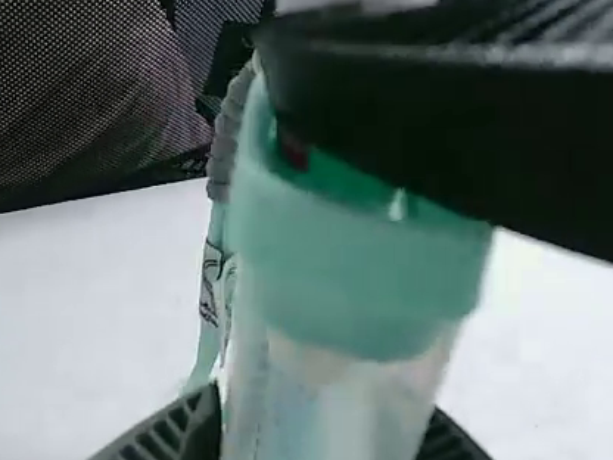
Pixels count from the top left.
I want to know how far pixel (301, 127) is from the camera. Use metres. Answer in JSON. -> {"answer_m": 0.078}
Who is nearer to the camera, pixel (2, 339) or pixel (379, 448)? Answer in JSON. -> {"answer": "pixel (379, 448)"}
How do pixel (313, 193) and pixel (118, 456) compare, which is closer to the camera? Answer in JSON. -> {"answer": "pixel (313, 193)"}
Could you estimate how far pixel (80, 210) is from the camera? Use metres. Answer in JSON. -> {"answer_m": 0.351}
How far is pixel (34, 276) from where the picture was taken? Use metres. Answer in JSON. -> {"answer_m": 0.313}
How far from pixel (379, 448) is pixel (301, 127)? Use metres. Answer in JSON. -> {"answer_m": 0.046}
